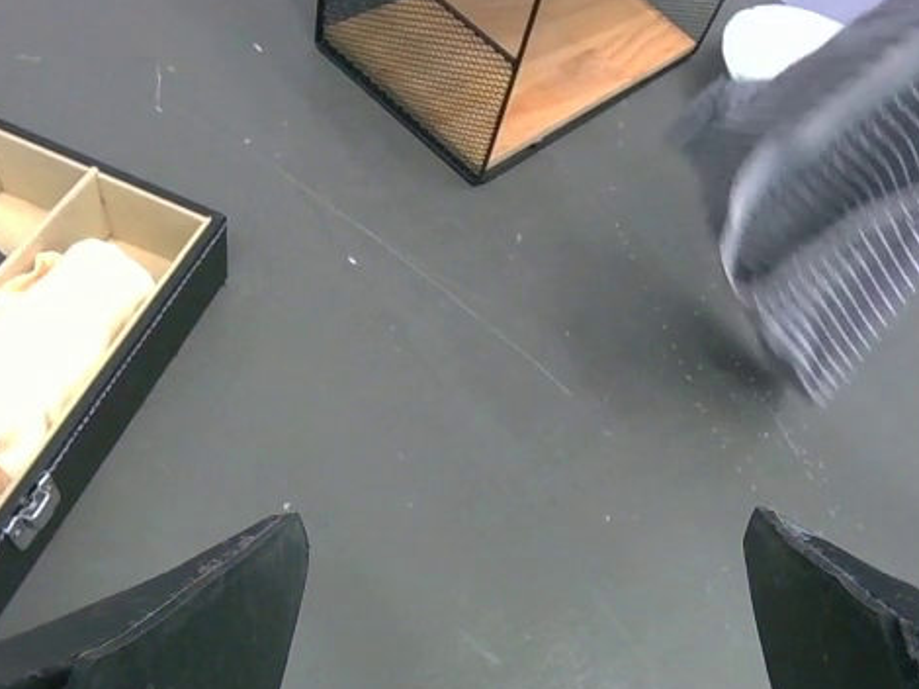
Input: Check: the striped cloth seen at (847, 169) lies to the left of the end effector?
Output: no
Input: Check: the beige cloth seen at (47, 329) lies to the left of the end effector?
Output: yes
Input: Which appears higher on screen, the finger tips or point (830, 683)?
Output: the finger tips
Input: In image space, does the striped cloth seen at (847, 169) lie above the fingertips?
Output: yes
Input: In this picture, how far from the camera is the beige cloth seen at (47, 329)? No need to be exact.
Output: 32 cm
